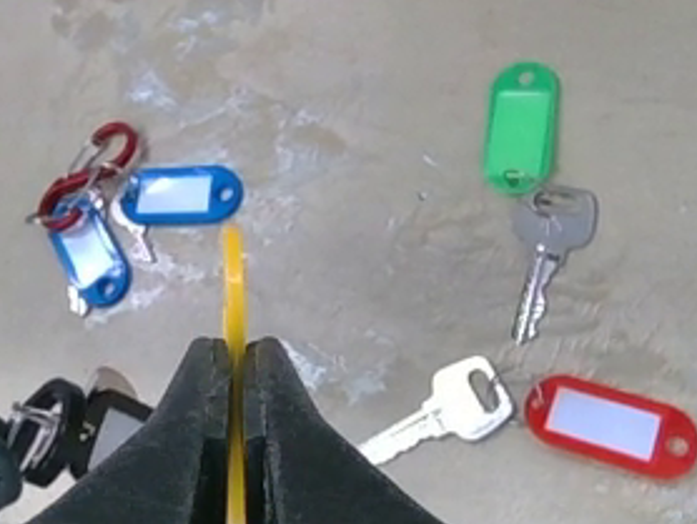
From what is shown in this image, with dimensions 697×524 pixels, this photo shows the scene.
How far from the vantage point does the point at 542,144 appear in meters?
0.328

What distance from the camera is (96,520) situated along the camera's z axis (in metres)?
0.078

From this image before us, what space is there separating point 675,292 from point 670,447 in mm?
47

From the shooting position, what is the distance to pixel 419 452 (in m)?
0.312

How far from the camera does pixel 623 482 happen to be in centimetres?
29.3

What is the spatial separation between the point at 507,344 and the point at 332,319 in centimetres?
5.9

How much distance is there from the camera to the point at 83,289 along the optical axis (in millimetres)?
364

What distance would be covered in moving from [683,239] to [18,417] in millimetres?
208

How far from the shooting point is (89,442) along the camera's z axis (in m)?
0.197

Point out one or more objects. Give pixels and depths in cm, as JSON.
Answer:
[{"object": "red-tagged key", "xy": [615, 422], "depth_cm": 29.3}, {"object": "small red clip", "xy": [91, 164], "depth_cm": 38.4}, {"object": "green-tagged key", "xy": [520, 126], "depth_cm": 33.4}]

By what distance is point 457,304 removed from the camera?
12.75 inches

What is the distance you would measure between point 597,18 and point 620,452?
5.75 inches

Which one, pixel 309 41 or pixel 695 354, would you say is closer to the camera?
pixel 695 354

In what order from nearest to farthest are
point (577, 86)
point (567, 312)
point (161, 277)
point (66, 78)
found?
point (567, 312), point (577, 86), point (161, 277), point (66, 78)

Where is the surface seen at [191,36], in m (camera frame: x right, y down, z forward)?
(-0.063, -0.091, 0.391)

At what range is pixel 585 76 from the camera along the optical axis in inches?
13.23

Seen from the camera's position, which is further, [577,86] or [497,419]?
[577,86]

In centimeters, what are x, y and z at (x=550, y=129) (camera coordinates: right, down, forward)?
(6.5, -4.4, 33.1)
